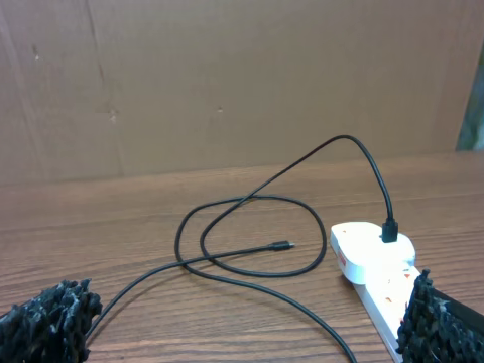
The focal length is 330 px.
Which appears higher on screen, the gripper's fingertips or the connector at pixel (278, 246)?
the connector at pixel (278, 246)
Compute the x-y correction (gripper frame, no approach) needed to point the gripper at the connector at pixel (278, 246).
right 33 millimetres, down 168 millimetres
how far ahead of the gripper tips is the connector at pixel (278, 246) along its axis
approximately 258 millimetres
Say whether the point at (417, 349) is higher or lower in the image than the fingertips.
lower
